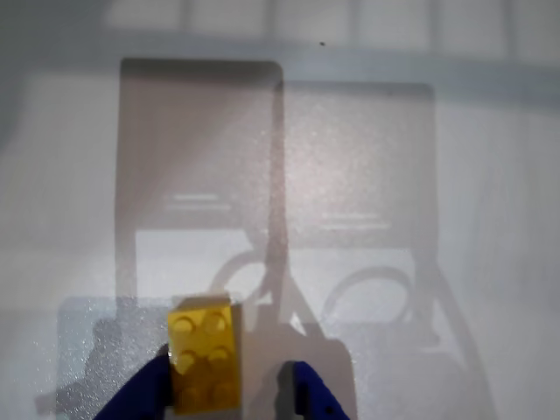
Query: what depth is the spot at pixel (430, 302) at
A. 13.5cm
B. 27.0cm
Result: A
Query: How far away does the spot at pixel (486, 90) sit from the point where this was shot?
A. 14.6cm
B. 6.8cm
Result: A
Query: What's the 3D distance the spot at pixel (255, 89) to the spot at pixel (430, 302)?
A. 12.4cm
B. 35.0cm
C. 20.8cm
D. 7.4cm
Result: A
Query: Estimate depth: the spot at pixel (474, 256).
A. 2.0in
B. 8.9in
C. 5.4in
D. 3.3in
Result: C
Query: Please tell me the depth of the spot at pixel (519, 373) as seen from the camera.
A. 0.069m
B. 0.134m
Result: B
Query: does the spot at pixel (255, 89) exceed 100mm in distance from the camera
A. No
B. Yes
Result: B
